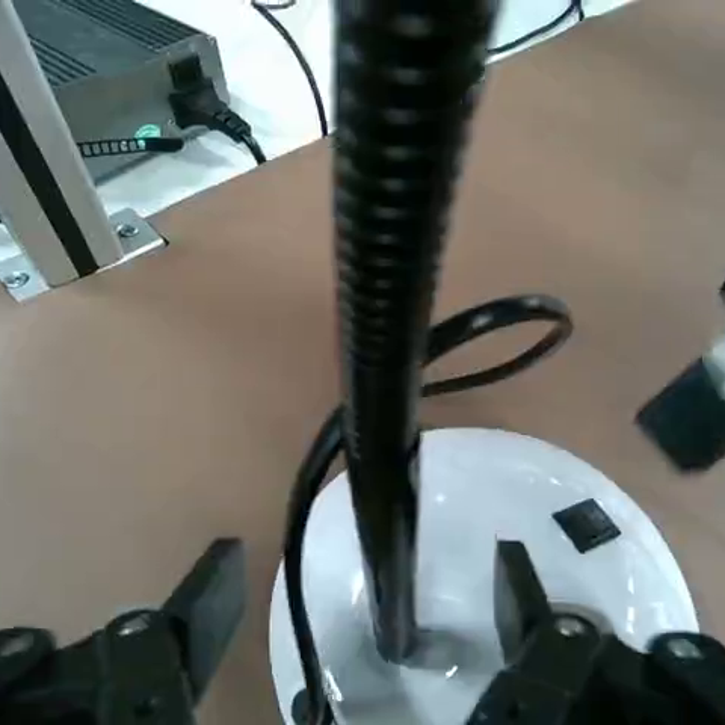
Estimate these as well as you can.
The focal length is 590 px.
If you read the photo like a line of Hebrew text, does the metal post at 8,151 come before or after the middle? after
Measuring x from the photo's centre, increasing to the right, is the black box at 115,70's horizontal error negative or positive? negative
